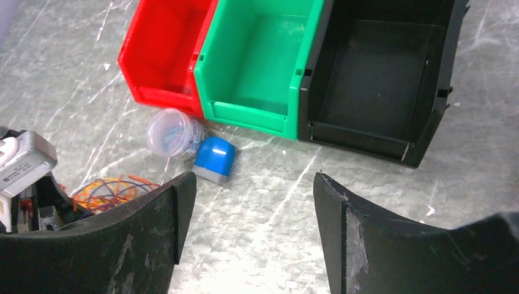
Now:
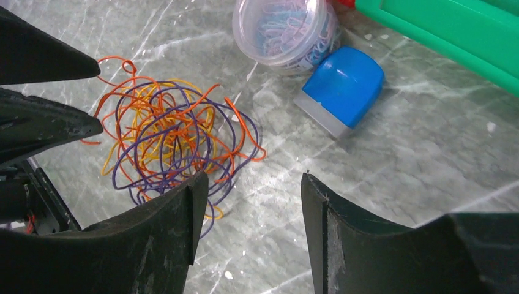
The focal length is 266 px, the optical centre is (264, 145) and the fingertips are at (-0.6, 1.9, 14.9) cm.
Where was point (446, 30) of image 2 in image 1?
[242, 119]
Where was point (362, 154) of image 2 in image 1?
[237, 187]
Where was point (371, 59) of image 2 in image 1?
[223, 140]
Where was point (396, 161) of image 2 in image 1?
[253, 184]
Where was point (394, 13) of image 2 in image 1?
[222, 117]
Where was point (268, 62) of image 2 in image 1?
[170, 155]
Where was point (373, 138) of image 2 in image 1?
[239, 177]
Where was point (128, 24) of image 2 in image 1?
[75, 163]
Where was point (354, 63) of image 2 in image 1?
[215, 143]
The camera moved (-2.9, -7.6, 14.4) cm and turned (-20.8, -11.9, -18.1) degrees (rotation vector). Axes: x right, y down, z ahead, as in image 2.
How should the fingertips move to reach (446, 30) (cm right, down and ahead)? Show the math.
Match in image 1: (242, 119)
Lens distortion: small
Corrected for the turn = (242, 119) rotated by (20.8, 11.9, 18.1) degrees = (325, 17)
Shift in x = 325 − 446 = -121 px
Pixels from centre = 325 − 264 = 61 px
Depth = (focal length × move right − pixels from centre × move ahead) ÷ shift = (266 × (-2.9) − 61 × 14.4) ÷ (-121) = (-771.4 − 878.4) ÷ (-121) = -1649.8 ÷ (-121) = 13.6 cm
Right of the camera = (x − centre x) × depth ÷ focal length = (446 − 264) × 13.6 ÷ 266 = 9.3 cm
Down from the camera = (y − centre y) × depth ÷ focal length = (30 − 145) × 13.6 ÷ 266 = -5.9 cm
Offset = (right, down, depth) − fingertips = (9.3, -5.9, 13.6) − (-0.6, 1.9, 14.9) = (9.9, -7.8, -1.3) cm
Would the fingertips close on that exact spot? no
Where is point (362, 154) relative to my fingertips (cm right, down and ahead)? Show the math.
Match in image 1: (237, 187)
Lens distortion: small
Corrected for the turn = (237, 187) rotated by (20.8, 11.9, 18.1) degrees = (296, 89)
Shift in x = 296 − 362 = -66 px
Pixels from centre = 296 − 264 = 32 px
Depth = (focal length × move right − pixels from centre × move ahead) ÷ shift = (266 × (-2.9) − 32 × 14.4) ÷ (-66) = (-771.4 − 460.8) ÷ (-66) = -1232.2 ÷ (-66) = 18.7 cm
Right of the camera = (x − centre x) × depth ÷ focal length = (362 − 264) × 18.7 ÷ 266 = 6.9 cm
Down from the camera = (y − centre y) × depth ÷ focal length = (154 − 145) × 18.7 ÷ 266 = 0.6 cm
Offset = (right, down, depth) − fingertips = (6.9, 0.6, 18.7) − (-0.6, 1.9, 14.9) = (7.5, -1.3, 3.8) cm
Would the fingertips close on that exact spot? no
